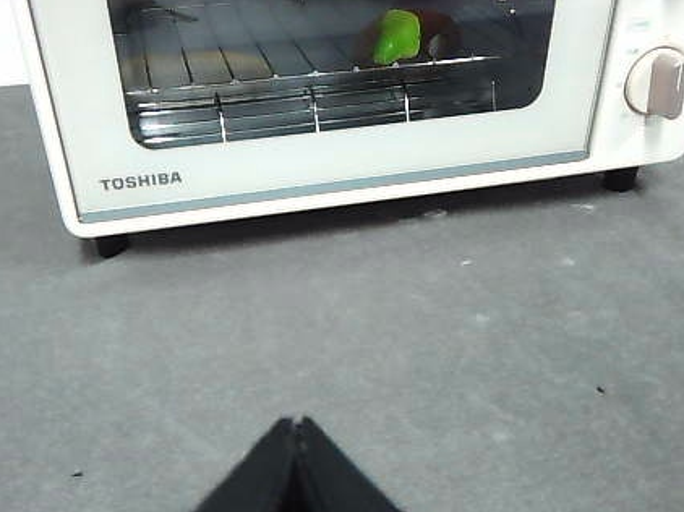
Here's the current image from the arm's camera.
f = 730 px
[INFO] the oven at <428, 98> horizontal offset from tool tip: 7.1 cm right
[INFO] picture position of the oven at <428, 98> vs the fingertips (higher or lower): higher
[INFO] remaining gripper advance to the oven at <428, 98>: 30.0 cm
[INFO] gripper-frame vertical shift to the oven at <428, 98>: 3.2 cm up
